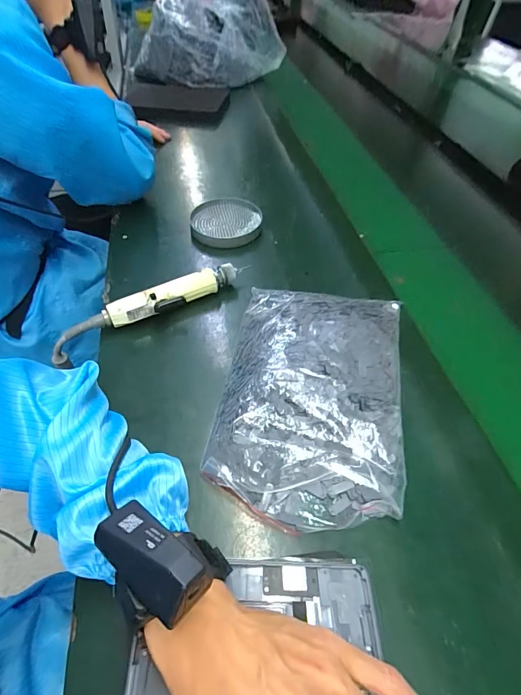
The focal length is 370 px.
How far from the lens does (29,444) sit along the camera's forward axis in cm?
25.7

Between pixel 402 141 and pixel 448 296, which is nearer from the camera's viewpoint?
pixel 448 296

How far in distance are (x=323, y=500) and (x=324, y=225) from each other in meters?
0.453

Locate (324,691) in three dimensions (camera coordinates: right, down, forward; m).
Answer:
(0.032, 0.178, 0.189)

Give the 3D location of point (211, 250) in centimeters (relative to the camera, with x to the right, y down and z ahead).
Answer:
(-8.0, -15.2, 57.8)

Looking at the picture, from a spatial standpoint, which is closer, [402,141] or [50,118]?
[50,118]

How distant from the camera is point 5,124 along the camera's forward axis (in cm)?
40.4

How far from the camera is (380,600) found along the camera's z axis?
294 millimetres

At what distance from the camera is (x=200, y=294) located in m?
0.479

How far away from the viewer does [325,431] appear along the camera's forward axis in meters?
0.357

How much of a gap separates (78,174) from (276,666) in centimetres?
56.9

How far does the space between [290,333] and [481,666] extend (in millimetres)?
310

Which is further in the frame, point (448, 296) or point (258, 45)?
point (258, 45)

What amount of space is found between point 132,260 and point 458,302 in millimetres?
490

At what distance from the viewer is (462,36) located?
1365 mm

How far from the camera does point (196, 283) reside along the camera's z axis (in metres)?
0.474

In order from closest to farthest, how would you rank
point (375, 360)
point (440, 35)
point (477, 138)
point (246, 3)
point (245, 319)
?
point (375, 360) < point (245, 319) < point (246, 3) < point (477, 138) < point (440, 35)

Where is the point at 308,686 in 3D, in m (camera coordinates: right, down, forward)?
(0.024, 0.177, 0.190)

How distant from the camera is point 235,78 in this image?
1087mm

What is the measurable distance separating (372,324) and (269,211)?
31.5 cm

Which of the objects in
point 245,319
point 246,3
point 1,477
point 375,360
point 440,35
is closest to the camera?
point 1,477

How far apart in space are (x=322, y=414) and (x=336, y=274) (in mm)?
258

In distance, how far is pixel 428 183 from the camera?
105.1 centimetres
